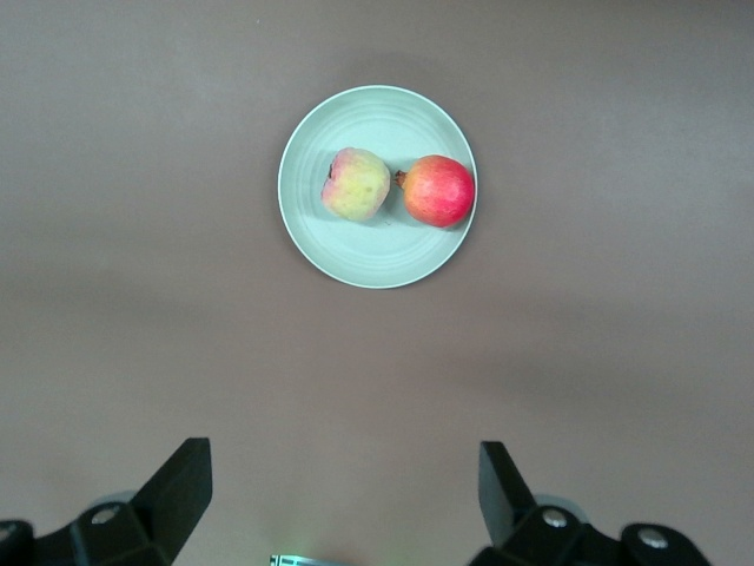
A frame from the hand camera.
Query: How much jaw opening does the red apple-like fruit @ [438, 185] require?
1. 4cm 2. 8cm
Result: 2.
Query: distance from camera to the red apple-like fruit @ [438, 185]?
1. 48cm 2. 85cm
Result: 1.
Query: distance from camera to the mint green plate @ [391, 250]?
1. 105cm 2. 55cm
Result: 2.
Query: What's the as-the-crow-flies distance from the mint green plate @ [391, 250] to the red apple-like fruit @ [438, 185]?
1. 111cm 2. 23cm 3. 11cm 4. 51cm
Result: 3.
